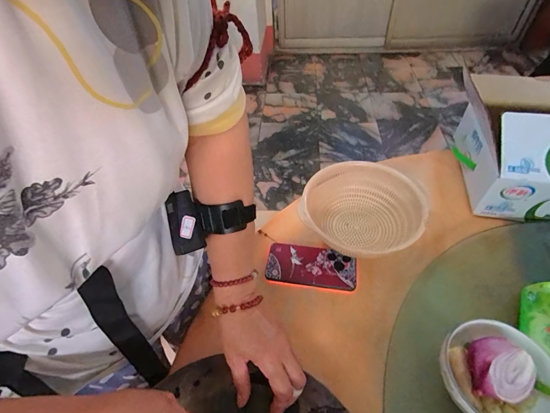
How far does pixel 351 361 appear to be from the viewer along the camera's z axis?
1.527 feet

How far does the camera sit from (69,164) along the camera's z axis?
17.8 cm

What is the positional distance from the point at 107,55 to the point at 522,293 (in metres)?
0.618

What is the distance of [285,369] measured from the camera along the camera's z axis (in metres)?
0.357

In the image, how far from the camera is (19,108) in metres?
0.151

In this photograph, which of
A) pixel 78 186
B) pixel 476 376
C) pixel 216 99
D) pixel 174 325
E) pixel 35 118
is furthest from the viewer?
pixel 174 325

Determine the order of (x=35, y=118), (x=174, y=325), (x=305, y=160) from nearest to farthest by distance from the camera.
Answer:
(x=35, y=118), (x=174, y=325), (x=305, y=160)

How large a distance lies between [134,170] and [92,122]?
43 mm

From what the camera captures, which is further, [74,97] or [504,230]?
[504,230]

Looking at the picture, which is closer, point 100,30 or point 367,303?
point 100,30

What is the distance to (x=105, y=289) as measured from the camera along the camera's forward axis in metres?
0.280

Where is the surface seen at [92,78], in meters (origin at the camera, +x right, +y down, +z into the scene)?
(-0.103, -0.072, 0.170)

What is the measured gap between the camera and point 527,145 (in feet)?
1.820

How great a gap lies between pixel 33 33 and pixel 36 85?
0.078 feet

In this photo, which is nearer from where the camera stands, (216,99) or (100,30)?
(100,30)

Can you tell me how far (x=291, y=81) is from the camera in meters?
2.469

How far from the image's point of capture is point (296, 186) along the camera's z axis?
1710 millimetres

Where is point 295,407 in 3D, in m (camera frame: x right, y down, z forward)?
(0.027, 0.265, 0.396)

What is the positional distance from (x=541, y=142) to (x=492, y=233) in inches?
7.37

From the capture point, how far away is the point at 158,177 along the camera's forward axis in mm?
235

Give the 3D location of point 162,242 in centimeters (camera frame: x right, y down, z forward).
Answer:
(-13.4, 4.3, 35.8)

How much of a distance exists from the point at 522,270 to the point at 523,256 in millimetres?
40

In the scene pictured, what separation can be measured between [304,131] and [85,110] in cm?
198.8
